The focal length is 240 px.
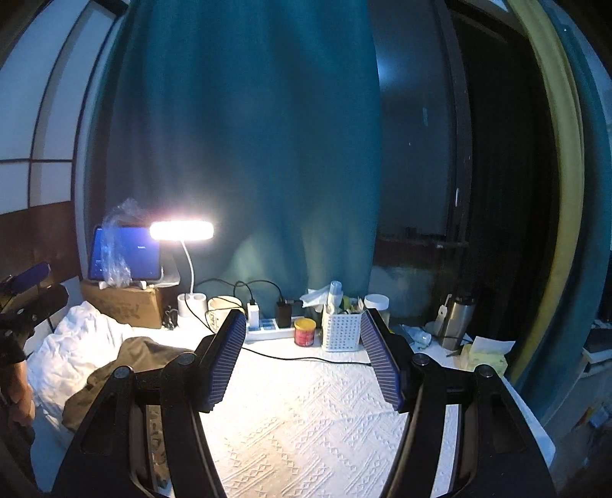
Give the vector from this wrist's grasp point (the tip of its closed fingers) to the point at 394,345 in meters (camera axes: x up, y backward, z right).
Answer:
(-0.001, 0.045, 0.035)

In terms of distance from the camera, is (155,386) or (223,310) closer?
(155,386)

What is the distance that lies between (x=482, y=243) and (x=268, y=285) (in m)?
0.666

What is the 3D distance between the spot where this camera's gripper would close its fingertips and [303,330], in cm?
46.7

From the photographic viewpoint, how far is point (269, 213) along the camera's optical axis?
1.883 ft

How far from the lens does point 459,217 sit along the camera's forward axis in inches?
22.88

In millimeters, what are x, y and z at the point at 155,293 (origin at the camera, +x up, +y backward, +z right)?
(-117, -553, -407)

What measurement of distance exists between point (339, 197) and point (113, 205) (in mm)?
716

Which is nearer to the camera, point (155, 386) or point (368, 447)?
point (155, 386)

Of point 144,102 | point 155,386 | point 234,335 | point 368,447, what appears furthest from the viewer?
point 144,102

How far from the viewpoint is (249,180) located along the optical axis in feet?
1.831

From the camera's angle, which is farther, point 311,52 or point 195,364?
point 311,52

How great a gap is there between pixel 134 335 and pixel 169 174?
0.453 m

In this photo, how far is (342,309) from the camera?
1.873 ft

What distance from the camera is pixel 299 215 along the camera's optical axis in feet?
1.862

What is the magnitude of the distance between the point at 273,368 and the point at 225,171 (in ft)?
1.613

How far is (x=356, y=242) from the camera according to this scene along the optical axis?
554mm

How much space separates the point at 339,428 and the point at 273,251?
0.433 m

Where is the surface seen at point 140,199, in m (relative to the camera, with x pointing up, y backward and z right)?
(0.160, -0.604, -0.510)

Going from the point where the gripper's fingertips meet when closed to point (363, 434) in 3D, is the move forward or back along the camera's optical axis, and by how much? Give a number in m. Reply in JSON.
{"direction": "forward", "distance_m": 0.171}

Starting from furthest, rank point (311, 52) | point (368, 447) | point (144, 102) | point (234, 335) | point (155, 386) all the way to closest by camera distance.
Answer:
point (144, 102)
point (311, 52)
point (368, 447)
point (234, 335)
point (155, 386)

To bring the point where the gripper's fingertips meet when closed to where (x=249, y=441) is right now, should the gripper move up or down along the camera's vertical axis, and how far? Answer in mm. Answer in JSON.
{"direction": "down", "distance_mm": 273}

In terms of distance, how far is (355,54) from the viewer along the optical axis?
16.30 inches

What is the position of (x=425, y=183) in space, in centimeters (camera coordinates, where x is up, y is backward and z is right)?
(19.6, -60.8, 35.7)

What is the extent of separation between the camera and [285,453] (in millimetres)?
265

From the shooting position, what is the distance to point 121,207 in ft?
1.888

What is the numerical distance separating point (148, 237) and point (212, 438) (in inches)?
21.84
